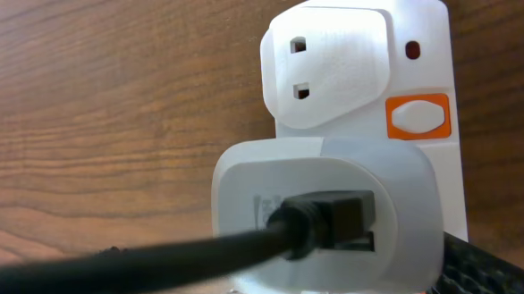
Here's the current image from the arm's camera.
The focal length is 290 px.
Determine whether the gripper is lined up with the white adapter at [269, 170] to a tolerance of 20 mm. No
What's the z-distance of the white adapter at [269, 170] from the camera? In millimeters, please. 85 mm
